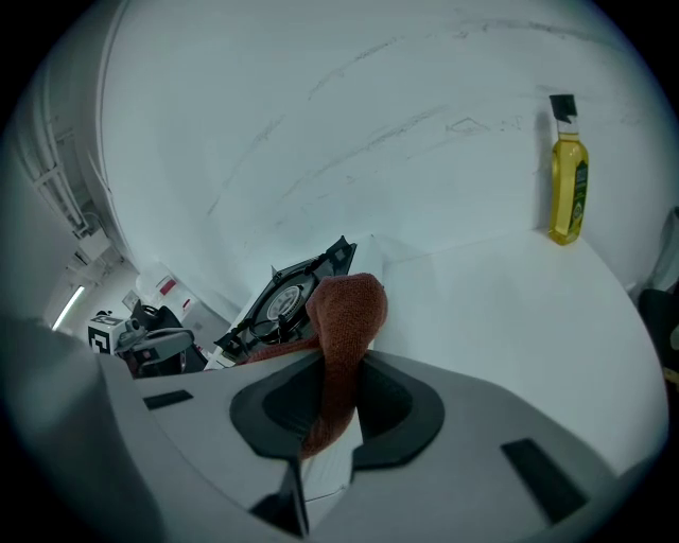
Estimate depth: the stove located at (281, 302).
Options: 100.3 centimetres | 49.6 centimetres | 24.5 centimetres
24.5 centimetres
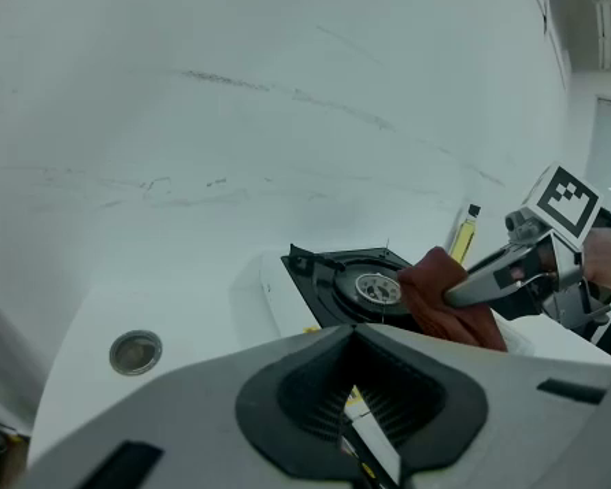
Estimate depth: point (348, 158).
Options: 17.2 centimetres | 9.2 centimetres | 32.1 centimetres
32.1 centimetres
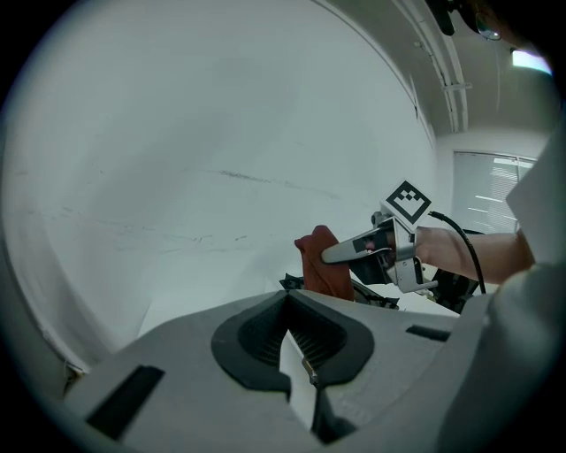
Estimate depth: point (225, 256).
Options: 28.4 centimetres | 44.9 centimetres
28.4 centimetres
